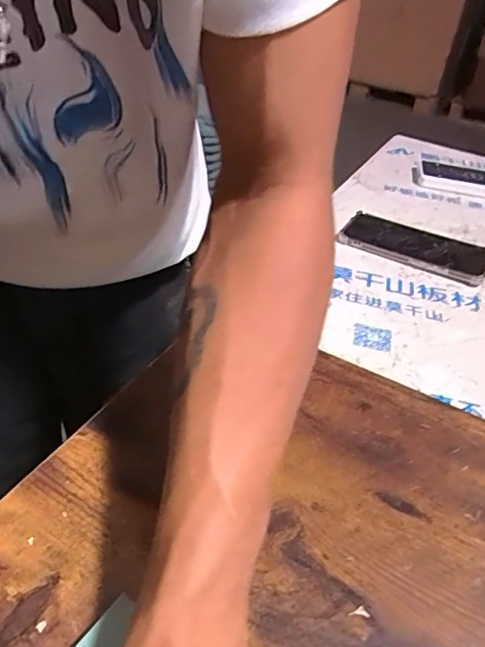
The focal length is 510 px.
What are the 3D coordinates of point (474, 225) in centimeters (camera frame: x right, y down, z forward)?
(29.5, -12.2, 66.1)

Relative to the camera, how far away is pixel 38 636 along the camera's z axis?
24.4 centimetres

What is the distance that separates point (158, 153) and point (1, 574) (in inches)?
9.79

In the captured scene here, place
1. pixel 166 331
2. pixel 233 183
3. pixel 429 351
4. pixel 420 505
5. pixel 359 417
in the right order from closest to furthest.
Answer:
pixel 233 183
pixel 420 505
pixel 359 417
pixel 429 351
pixel 166 331

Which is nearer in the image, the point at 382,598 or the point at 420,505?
the point at 382,598

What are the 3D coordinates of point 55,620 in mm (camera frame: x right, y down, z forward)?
(-97, 155, 251)

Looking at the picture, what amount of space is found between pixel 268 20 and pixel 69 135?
14.7 centimetres

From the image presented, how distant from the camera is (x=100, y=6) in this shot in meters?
0.248

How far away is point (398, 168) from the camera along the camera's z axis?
0.768 m

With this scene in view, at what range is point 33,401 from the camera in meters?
0.511

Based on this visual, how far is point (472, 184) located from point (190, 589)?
2.331 ft

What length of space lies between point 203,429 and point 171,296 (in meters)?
0.352

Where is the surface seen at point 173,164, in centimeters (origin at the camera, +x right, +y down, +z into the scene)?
(-4.0, -9.0, 29.6)

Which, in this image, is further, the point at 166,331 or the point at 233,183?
the point at 166,331

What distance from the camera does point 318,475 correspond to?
13.33 inches

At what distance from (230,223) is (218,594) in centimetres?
18.4

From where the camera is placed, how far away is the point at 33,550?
278 millimetres

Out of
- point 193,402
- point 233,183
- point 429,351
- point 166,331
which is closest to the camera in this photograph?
point 193,402

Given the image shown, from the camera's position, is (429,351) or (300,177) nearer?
(300,177)

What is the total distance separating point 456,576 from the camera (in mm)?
292

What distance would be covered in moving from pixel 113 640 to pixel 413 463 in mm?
228

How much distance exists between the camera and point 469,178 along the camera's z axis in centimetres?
76.2

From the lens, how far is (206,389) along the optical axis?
0.793 feet
